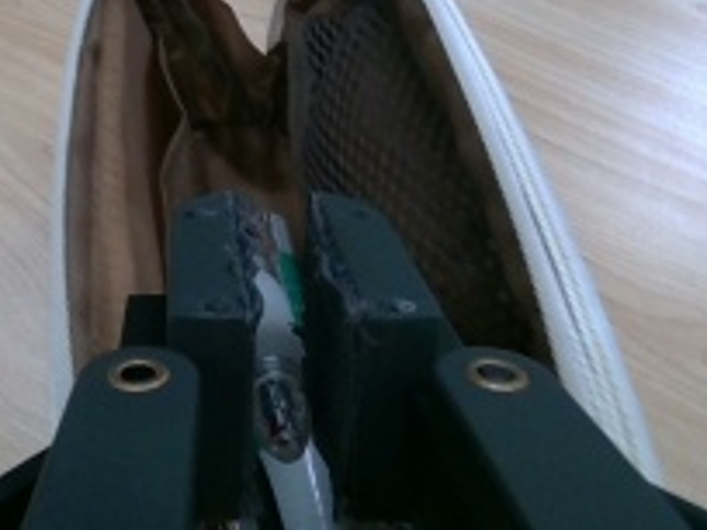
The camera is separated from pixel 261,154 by 10.3 inches.
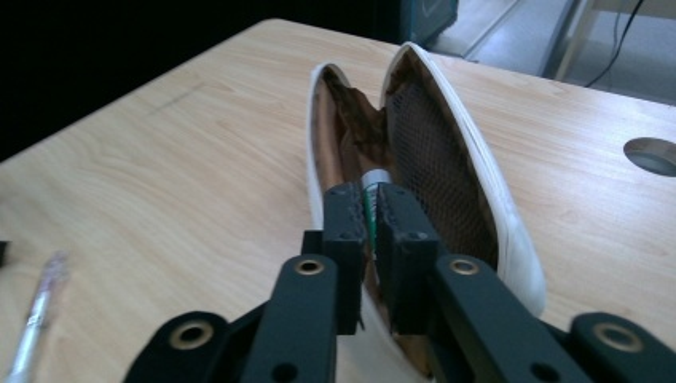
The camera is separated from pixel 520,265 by 5.0 inches.
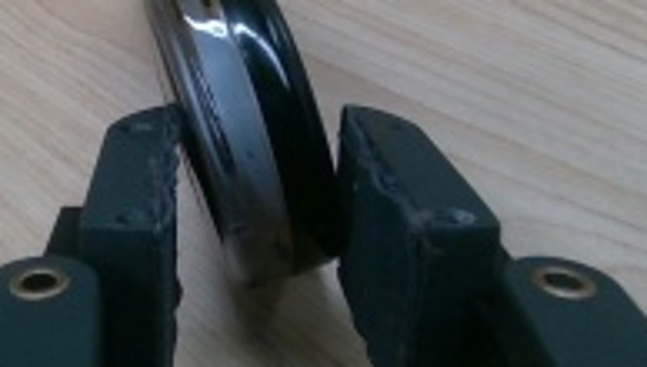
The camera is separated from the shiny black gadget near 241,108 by 3.4 inches.
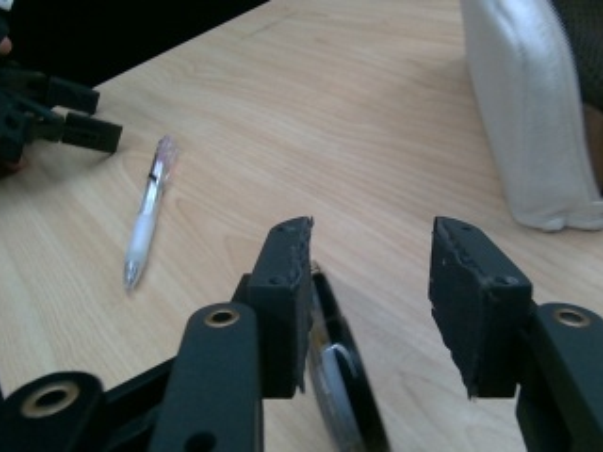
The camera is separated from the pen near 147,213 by 10.5 inches.
